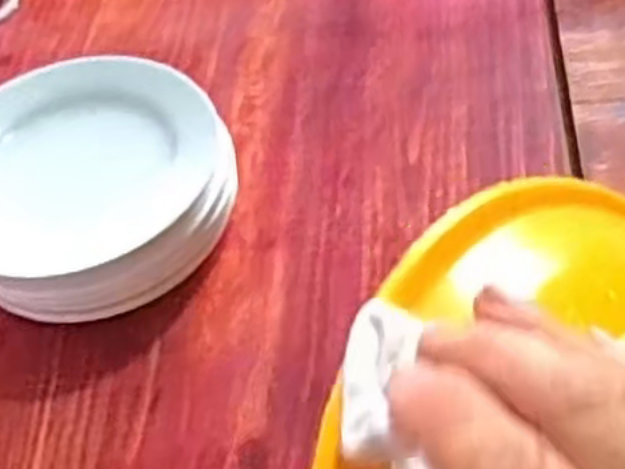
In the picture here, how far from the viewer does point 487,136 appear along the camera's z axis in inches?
23.56

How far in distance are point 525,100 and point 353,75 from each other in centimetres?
11.3

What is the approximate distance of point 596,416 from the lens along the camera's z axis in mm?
209

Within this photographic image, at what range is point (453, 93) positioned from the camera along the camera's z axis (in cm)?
62.6

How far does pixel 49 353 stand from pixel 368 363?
0.340 m

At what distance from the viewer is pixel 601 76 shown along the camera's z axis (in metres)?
0.619

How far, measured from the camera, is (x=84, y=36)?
2.314ft

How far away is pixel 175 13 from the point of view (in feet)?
2.323

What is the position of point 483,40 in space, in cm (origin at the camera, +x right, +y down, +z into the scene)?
(11.4, -12.9, 65.4)

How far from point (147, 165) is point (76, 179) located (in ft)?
0.115

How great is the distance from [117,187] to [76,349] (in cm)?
8.9

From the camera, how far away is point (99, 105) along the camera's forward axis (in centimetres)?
54.7

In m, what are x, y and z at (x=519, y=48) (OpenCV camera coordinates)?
(0.136, -0.123, 0.646)

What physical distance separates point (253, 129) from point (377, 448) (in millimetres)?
417

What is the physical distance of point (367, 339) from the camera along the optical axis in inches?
9.83

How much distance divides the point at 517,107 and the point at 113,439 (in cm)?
30.0

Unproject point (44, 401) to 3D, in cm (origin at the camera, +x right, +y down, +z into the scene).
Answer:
(-13.3, 8.3, 53.5)

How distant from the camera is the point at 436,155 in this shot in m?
0.594
